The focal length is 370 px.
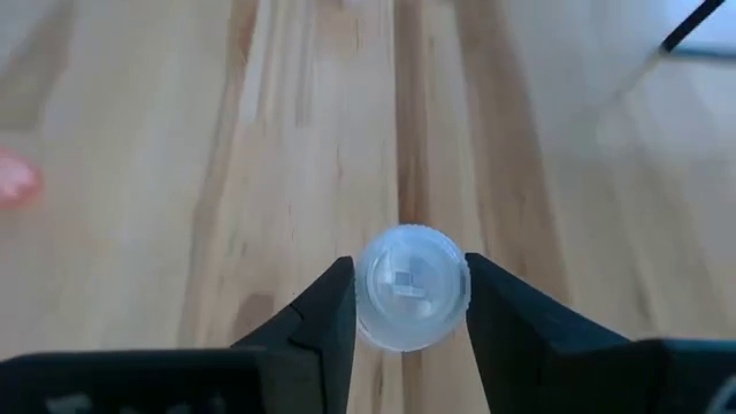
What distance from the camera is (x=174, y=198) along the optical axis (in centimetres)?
18.0

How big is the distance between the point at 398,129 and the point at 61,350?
7.30 inches

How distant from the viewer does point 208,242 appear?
0.173m

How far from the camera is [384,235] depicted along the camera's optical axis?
0.333 feet

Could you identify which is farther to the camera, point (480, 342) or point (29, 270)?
point (29, 270)

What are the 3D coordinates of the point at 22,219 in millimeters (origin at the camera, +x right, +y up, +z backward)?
(-159, -5, -166)

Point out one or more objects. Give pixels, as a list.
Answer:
- clear bottle [411, 285]

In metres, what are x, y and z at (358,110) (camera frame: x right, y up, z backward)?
(-0.010, 0.056, -0.216)

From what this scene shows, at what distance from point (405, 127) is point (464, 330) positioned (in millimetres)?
115

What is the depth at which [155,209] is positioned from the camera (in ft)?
0.577

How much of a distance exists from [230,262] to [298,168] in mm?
58

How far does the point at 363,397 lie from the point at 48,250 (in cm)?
15.2

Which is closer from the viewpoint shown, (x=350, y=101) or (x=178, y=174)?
(x=178, y=174)

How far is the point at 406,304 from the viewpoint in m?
0.096

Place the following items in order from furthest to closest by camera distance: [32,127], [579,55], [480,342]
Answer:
[579,55]
[32,127]
[480,342]

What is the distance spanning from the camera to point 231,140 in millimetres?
197

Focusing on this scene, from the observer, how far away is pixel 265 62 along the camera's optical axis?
8.71 inches

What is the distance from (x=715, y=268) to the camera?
8.10 inches
